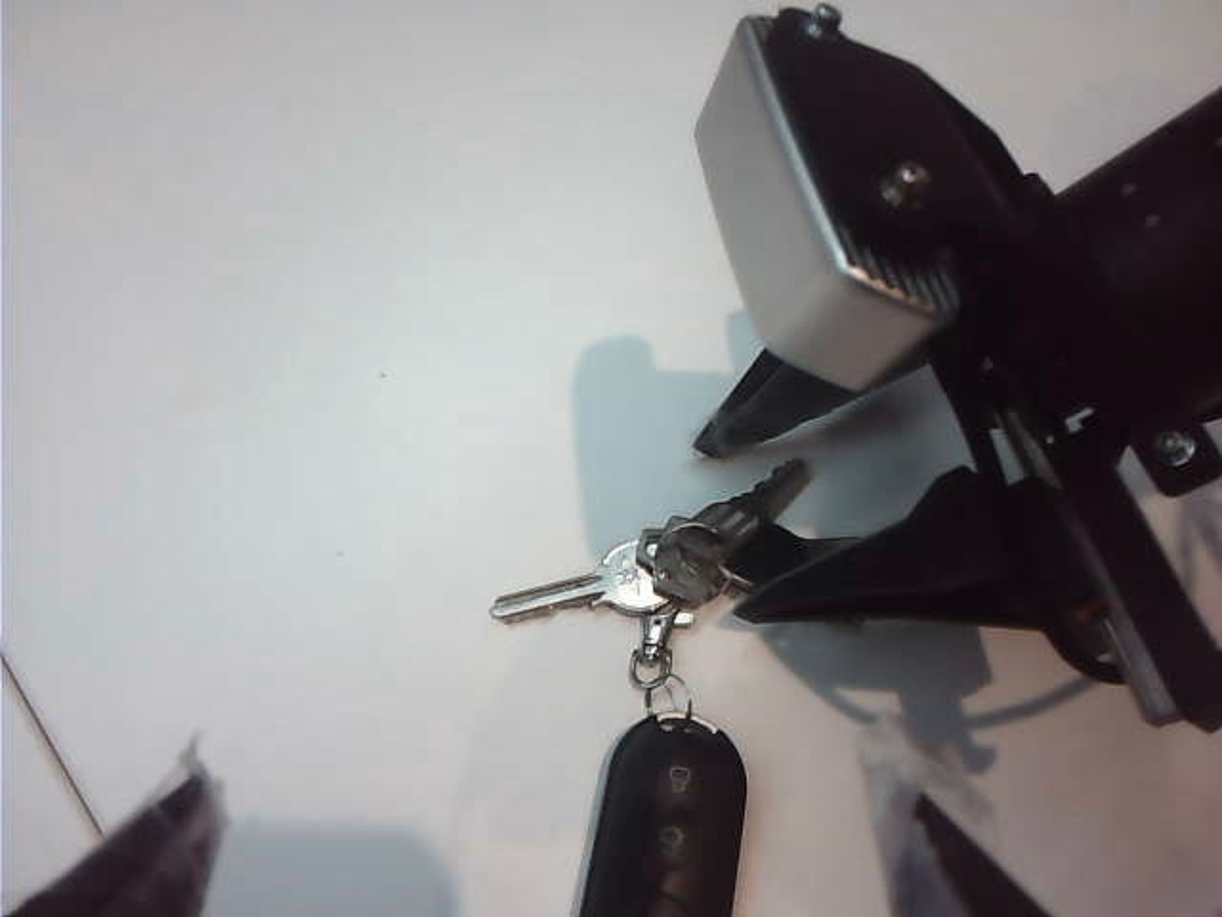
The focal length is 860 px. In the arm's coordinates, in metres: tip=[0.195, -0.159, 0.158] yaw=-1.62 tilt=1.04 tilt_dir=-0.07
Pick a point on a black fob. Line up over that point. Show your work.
Black fob: at (659, 831)
Spot straight below the gripper: (559, 898)
Error right in the picture ≈ 0.023 m
Error up in the picture ≈ 0.013 m
Picture right, in the arm's axes = (cos(yaw), sin(yaw)) = (cos(-1.62), sin(-1.62)) = (-0.049, -0.999)
Picture up, in the arm's axes = (-sin(yaw), cos(yaw)) = (0.999, -0.049)
Move = error right × picture right + error up × picture up = 0.023 × (-0.049, -0.999) + 0.013 × (0.999, -0.049) = (0.012, -0.024) m
Target = tip + move = (0.195, -0.159) + (0.012, -0.024) = (0.207, -0.183) m
Length of the move = √(0.012² + (-0.024)²) = 0.027 m
Lined up before moving (within 0.02 m)? 0.027 ≥ 0.02, so no
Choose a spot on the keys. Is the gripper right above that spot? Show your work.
Keys: at (659, 562)
Spot straight below the gripper: (559, 898)
Error right in the picture ≈ 0.023 m
Error up in the picture ≈ 0.083 m
Picture right, in the arm's axes = (cos(yaw), sin(yaw)) = (cos(-1.62), sin(-1.62)) = (-0.049, -0.999)
Picture up, in the arm's axes = (-sin(yaw), cos(yaw)) = (0.999, -0.049)
Move = error right × picture right + error up × picture up = 0.023 × (-0.049, -0.999) + 0.083 × (0.999, -0.049) = (0.082, -0.027) m
Target = tip + move = (0.195, -0.159) + (0.082, -0.027) = (0.277, -0.186) m
Length of the move = √(0.082² + (-0.027)²) = 0.086 m
Lined up (within 0.02 m)? 0.086 ≥ 0.02, so no
